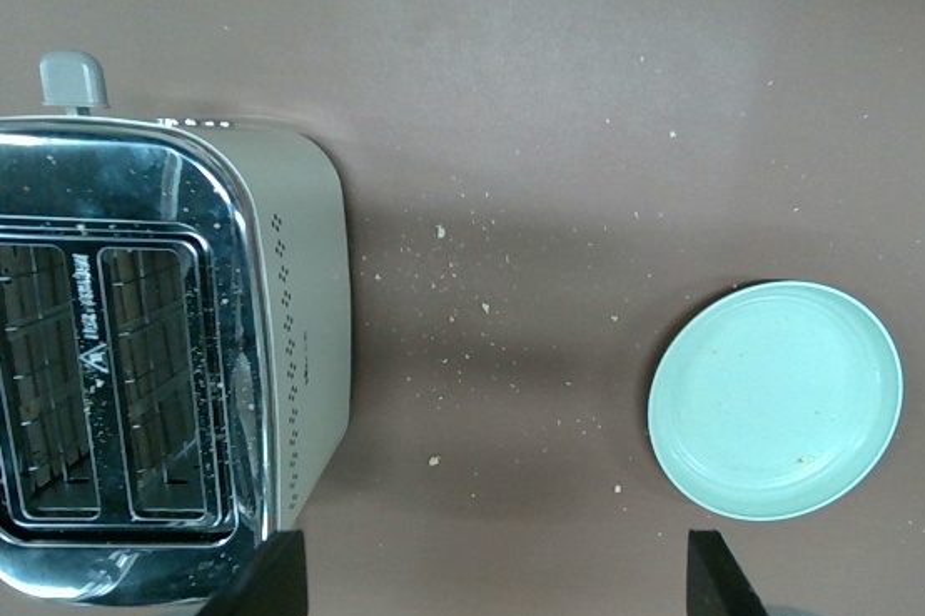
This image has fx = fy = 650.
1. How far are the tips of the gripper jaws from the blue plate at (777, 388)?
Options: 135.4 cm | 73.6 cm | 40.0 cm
40.0 cm
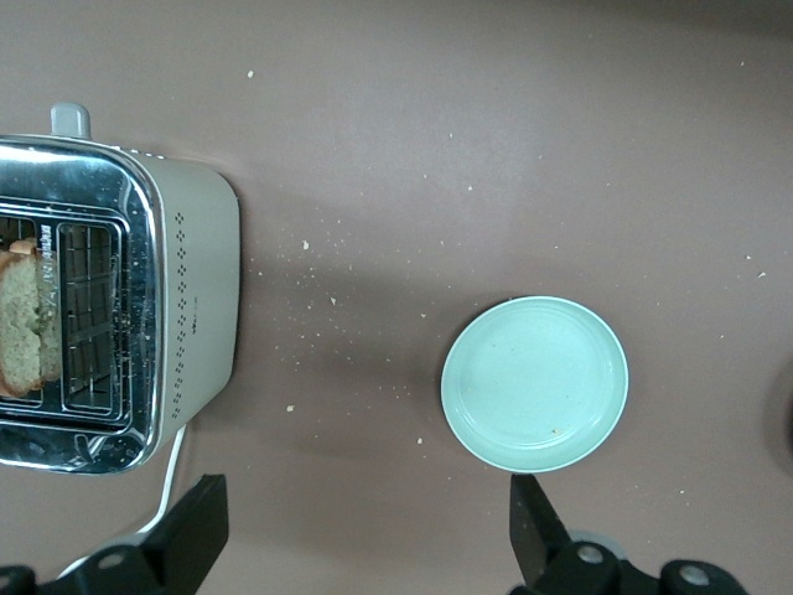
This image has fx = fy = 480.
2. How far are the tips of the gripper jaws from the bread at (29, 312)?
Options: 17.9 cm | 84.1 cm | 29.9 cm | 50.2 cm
29.9 cm
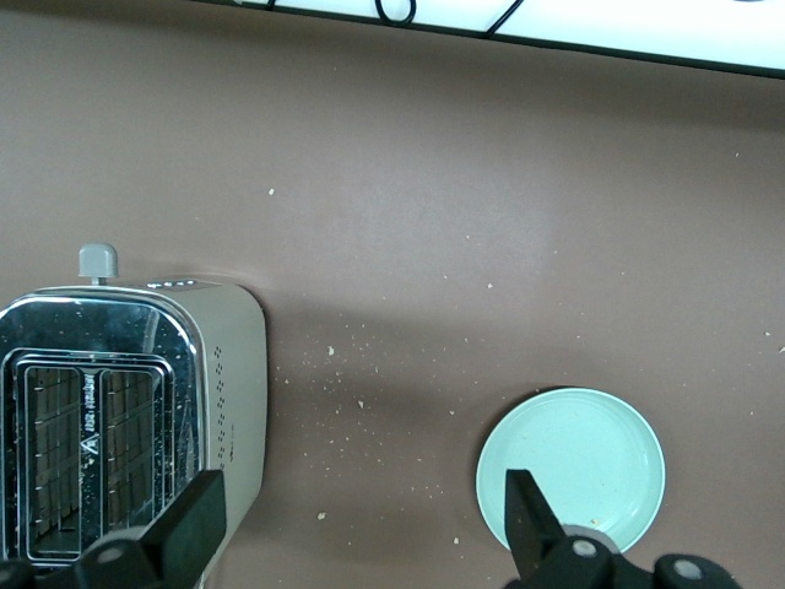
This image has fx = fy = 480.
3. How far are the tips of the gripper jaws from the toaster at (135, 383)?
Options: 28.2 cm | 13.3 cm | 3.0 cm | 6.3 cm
28.2 cm
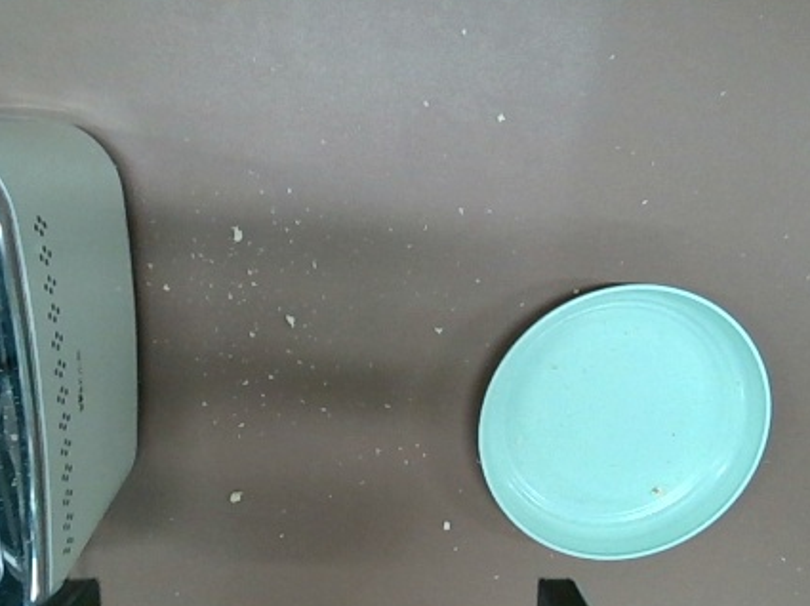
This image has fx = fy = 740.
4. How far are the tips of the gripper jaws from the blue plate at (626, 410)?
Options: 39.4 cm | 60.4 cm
39.4 cm
